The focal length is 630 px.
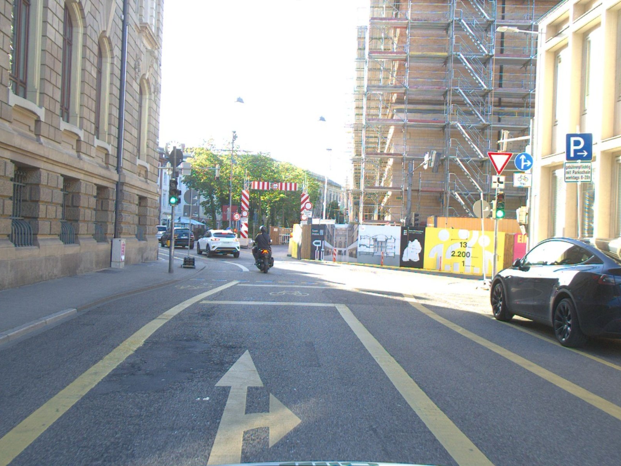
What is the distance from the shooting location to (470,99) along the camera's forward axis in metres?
40.9

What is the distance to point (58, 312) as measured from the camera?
1113cm

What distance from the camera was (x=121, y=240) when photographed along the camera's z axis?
2193 cm

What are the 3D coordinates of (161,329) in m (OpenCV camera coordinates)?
(-2.33, 1.44, 9.76)

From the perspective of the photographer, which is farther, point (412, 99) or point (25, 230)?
point (412, 99)

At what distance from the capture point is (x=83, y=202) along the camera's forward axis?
730 inches

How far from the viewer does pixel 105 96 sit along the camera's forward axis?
71.3 feet

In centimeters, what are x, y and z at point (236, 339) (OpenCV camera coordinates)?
(-108, 147, 912)

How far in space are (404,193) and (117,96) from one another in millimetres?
22056

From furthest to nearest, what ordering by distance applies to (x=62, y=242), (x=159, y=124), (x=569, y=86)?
(x=159, y=124) → (x=569, y=86) → (x=62, y=242)

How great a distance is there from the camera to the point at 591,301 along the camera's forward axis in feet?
29.7

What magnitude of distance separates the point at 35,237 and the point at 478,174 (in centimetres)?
3123

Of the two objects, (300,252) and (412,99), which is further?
(412,99)

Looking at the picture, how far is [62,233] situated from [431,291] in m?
10.8

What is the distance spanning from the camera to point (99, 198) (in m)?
21.6

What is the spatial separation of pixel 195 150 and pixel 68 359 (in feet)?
226

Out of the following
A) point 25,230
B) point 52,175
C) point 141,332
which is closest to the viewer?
point 141,332

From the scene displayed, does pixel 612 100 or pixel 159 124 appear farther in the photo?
pixel 159 124

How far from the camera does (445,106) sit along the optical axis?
40.4 meters

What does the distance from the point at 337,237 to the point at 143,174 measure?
38.7 ft

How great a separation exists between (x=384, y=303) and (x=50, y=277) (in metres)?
8.44

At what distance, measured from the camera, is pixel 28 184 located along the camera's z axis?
1515 cm

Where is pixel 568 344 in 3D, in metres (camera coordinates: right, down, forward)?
(3.87, 1.60, 9.52)
